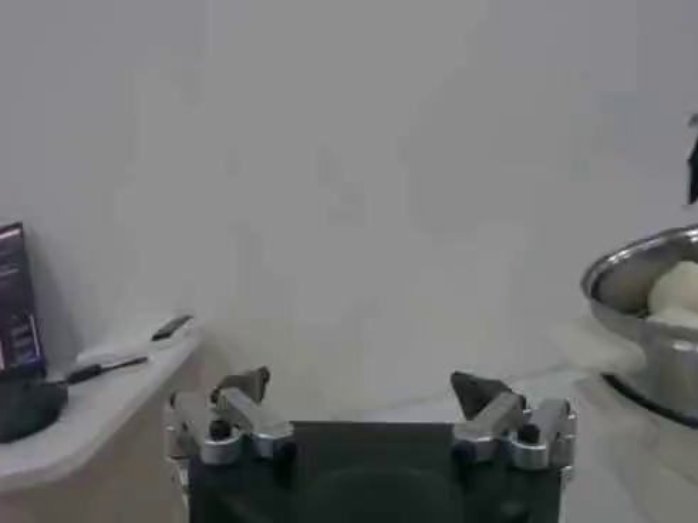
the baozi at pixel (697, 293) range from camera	44 centimetres
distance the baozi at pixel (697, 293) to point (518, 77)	37 centimetres
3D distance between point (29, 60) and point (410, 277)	68 centimetres
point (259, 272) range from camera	75 centimetres
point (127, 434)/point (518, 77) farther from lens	point (127, 434)
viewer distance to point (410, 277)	73 centimetres
